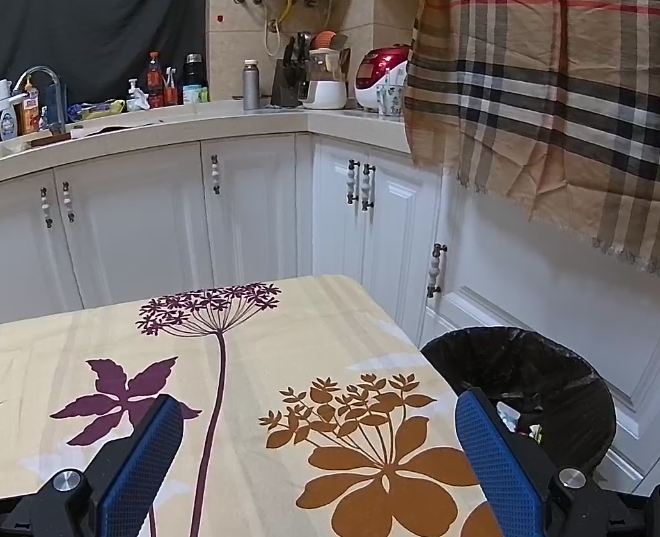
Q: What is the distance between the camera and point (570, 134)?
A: 0.416 metres
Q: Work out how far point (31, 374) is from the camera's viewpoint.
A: 0.298 metres
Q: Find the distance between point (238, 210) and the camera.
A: 1.173 metres
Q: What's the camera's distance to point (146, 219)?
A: 1.042 metres
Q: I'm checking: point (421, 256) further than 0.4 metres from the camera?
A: yes
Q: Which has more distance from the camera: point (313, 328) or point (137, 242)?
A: point (137, 242)
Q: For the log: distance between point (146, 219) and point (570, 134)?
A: 1.046 metres
